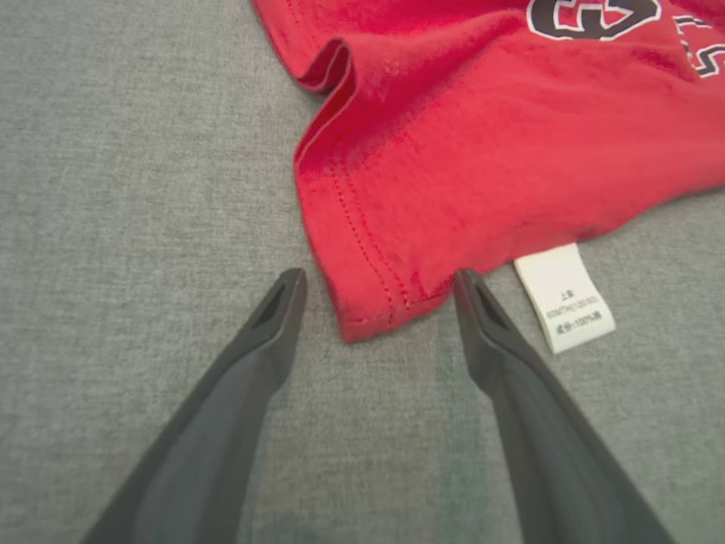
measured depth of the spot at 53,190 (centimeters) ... 10
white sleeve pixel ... no white sleeve in view
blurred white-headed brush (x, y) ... blurred white-headed brush not found
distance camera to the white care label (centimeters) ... 12
